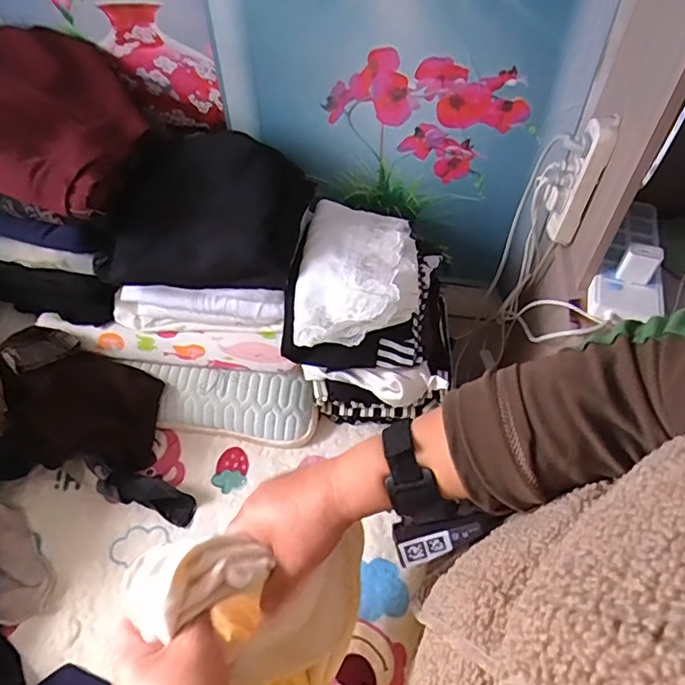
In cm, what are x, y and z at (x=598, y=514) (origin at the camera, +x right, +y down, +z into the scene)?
(11.4, 7.6, 24.5)

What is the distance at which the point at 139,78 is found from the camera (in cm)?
94.7

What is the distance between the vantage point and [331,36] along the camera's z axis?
860 mm

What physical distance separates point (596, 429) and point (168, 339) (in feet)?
2.699

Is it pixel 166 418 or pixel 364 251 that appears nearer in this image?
pixel 364 251

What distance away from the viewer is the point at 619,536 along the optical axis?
21.8 centimetres

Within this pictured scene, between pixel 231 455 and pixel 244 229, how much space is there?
1.384 feet

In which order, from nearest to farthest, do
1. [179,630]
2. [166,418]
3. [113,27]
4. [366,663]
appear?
1. [179,630]
2. [366,663]
3. [113,27]
4. [166,418]

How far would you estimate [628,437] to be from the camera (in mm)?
333

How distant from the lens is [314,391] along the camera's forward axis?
3.215 ft

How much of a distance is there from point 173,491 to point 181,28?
2.472 ft

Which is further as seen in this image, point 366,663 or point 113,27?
point 113,27

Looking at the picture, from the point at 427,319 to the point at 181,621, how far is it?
64.8 cm

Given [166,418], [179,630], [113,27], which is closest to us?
[179,630]

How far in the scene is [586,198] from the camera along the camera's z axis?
0.852m

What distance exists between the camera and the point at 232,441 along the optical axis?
102.6 centimetres

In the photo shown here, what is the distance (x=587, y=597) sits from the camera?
197 millimetres

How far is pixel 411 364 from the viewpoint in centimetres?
89.7

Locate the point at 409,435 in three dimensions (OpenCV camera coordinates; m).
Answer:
(0.047, 0.066, 0.388)

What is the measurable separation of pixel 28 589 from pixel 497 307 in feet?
3.340

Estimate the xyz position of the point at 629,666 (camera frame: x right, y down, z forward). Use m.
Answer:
(0.086, 0.097, 0.165)

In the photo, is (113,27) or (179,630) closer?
(179,630)

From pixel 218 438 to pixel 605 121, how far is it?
815mm
